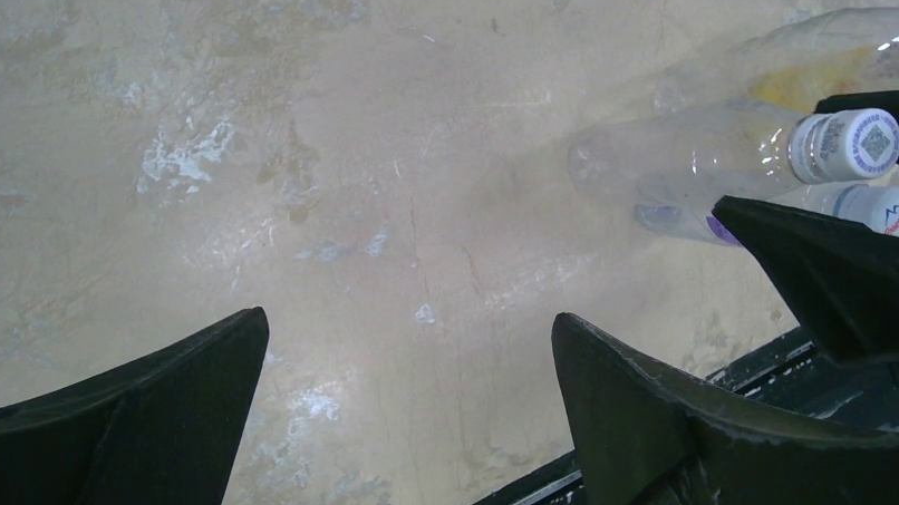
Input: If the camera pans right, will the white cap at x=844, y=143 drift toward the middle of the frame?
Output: yes
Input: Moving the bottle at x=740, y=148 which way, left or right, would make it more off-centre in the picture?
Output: right
